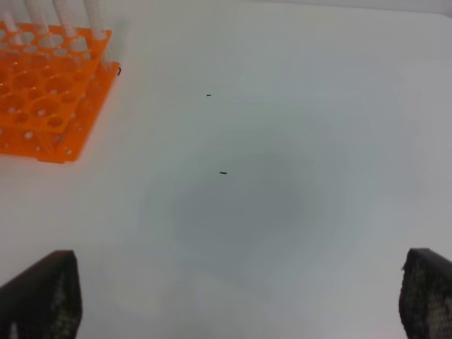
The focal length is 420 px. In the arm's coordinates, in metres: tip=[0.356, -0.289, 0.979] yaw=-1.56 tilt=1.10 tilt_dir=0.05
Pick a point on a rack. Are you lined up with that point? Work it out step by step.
Rack: pixel (49, 106)
Where the gripper would land if lowered straight down: below the image
Offset right in the image: about -0.203 m
Offset up in the image: about 0.296 m
Image right, in the arm's axes = (cos(yaw), sin(yaw)) = (cos(-1.56), sin(-1.56)) = (0.011, -1.000)
Image up, in the arm's axes = (-sin(yaw), cos(yaw)) = (1.000, 0.011)
Move = offset right * image right + offset up * image up = -0.203 * (0.011, -1.000) + 0.296 * (1.000, 0.011) = (0.294, 0.206) m
Goal = tip + move = (0.356, -0.289) + (0.294, 0.206) = (0.650, -0.083) m
Length of the move = sqrt(0.294^2 + 0.206^2) = 0.359 m
Lined up (within 0.02 m)? 0.359 >= 0.02, so no
